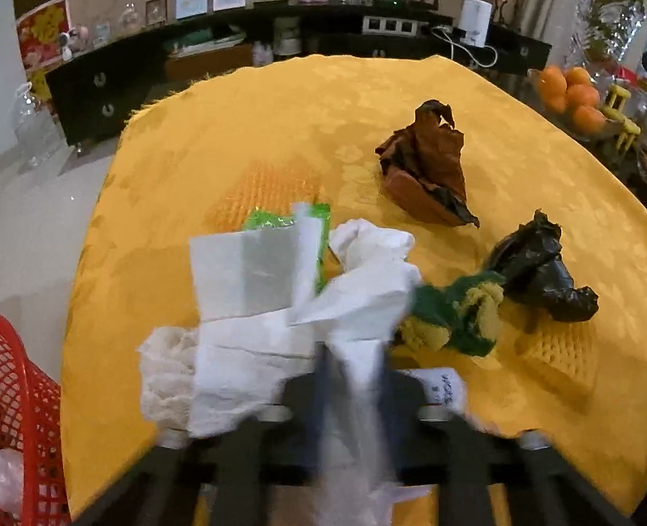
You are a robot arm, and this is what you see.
the brown crumpled paper at (426, 161) camera distance: 20.8 cm.
depth at the green-and-yellow sponge at (454, 313): 12.9 cm.
distance camera to the yellow tablecloth at (297, 123): 30.8 cm.
distance between the green-and-yellow sponge at (454, 313) and the brown crumpled paper at (426, 161): 12.2 cm.
the surface at (325, 14) depth (from camera): 95.5 cm.
3D dist the surface at (484, 256) to the black plastic bag at (538, 270): 5.4 cm.
